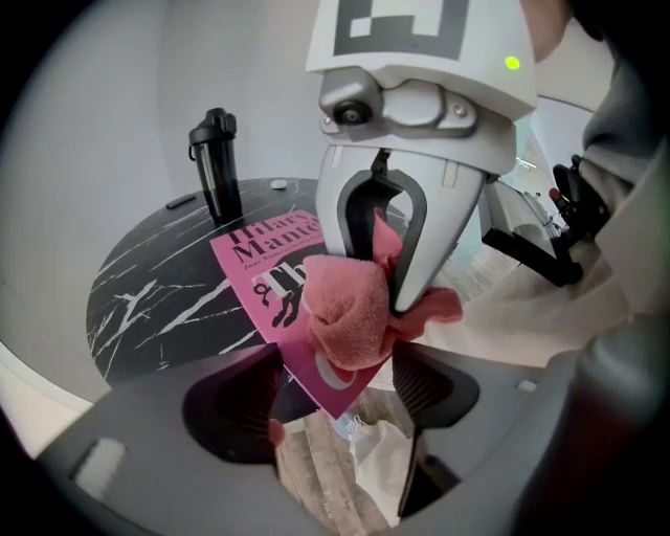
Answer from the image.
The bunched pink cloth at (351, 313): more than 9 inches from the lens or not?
No.
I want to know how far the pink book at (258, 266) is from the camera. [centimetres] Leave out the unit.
15.9
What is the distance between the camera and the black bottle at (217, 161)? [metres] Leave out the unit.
0.213
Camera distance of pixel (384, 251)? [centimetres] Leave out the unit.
12.2
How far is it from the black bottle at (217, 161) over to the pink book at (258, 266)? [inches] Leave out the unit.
9.3
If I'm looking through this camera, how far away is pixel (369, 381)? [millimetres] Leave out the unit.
89
